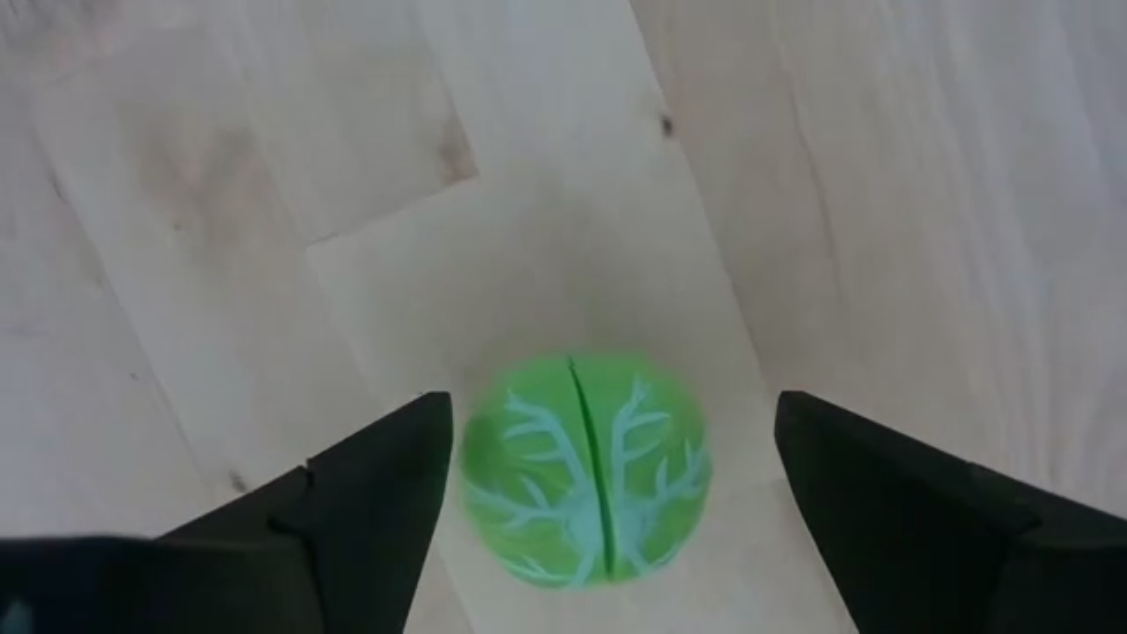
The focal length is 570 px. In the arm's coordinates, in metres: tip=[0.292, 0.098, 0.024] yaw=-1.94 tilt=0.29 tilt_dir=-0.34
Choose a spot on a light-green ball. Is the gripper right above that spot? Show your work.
Light-green ball: pixel (585, 467)
Where the gripper would land: (620, 422)
Offset right in the image ≈ -0.007 m
Offset up in the image ≈ -0.006 m
Image right, in the arm's axes = (cos(yaw), sin(yaw)) = (cos(-1.94), sin(-1.94)) = (-0.361, -0.933)
Image up, in the arm's axes = (-sin(yaw), cos(yaw)) = (0.933, -0.361)
Move = offset right × image right + offset up × image up = -0.007 × (-0.361, -0.933) + (-0.006) × (0.933, -0.361) = (-0.003, 0.009) m
Target = tip + move = (0.292, 0.098) + (-0.003, 0.009) = (0.289, 0.107) m
Length of the move = √((-0.003)² + 0.009²) = 0.009 m
Lined up (within 0.02 m)? 0.009 < 0.02, so yes
